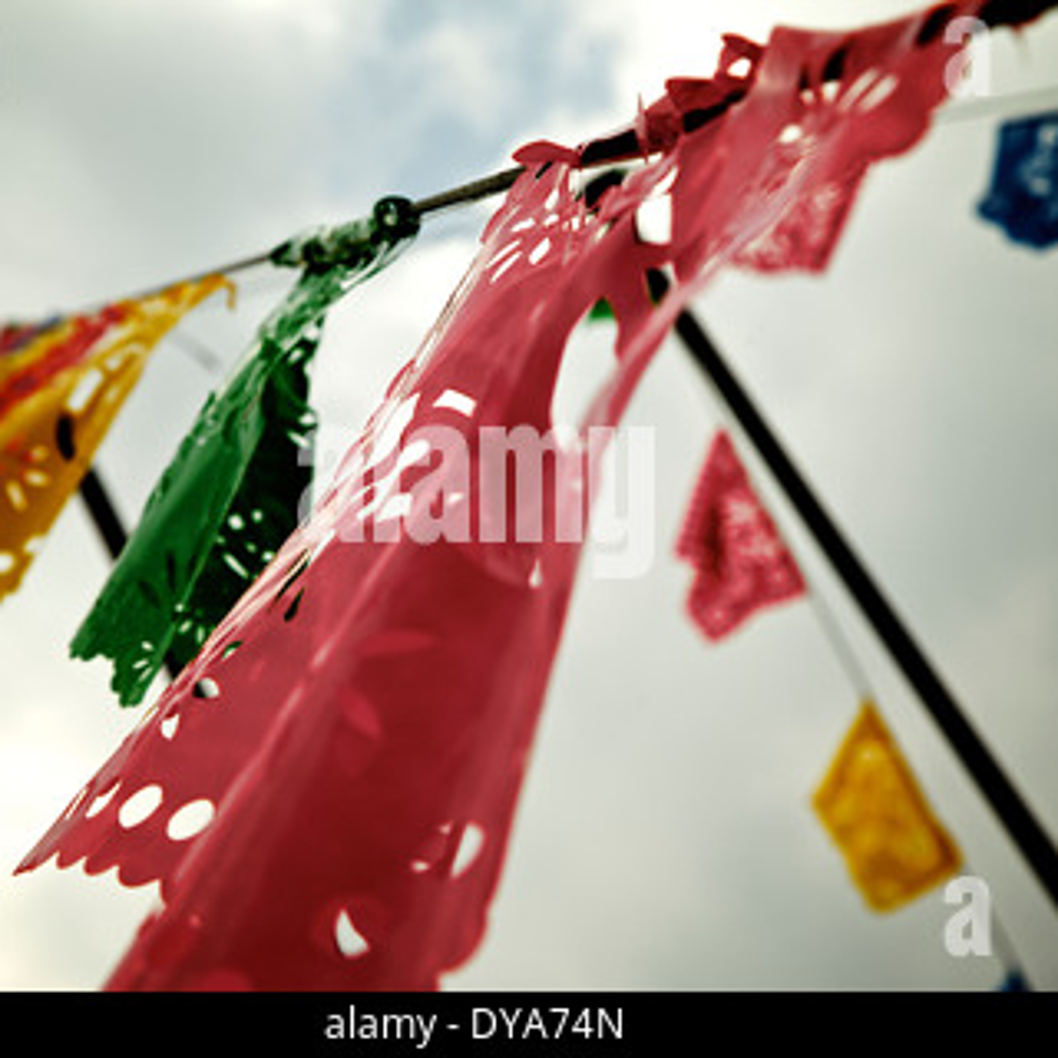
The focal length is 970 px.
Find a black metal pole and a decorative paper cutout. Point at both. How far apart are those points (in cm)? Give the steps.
Black metal pole: at (927, 682), depth ~ 97.3 cm
Decorative paper cutout: at (233, 471), depth ~ 62.7 cm
Gap across the image ~ 64.2 cm
Depth gap = 97.3 - 62.7 = 34.6 cm
Distance = sqrt(gap across the image**2 + depth gap**2) = sqrt(64.2**2 + 34.6**2) = 72.9 cm
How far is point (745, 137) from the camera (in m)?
0.416
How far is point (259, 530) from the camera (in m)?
0.657
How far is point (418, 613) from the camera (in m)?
0.350
